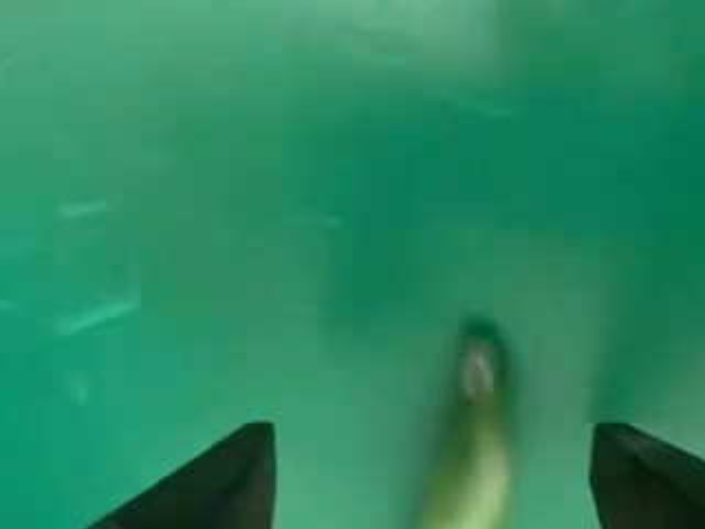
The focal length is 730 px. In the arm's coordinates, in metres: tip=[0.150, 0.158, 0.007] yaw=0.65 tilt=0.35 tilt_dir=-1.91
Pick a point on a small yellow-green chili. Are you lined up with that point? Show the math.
Small yellow-green chili: at (452, 525)
Going straight down, the gripper lands at: (466, 434)
Gap right in the image ≈ 0.001 m
Gap up in the image ≈ -0.014 m
Image right, in the arm's axes = (cos(yaw), sin(yaw)) = (cos(0.65), sin(0.65)) = (0.796, 0.605)
Image up, in the arm's axes = (-sin(yaw), cos(yaw)) = (-0.605, 0.796)
Move = gap right · image right + gap up · image up = 0.001 · (0.796, 0.605) + (-0.014) · (-0.605, 0.796) = (0.009, -0.011) m
Target = tip + move = (0.150, 0.158) + (0.009, -0.011) = (0.159, 0.147) m
Length of the move = √(0.009² + (-0.011)²) = 0.014 m
Lined up (within 0.02 m)? 0.014 < 0.02, so yes
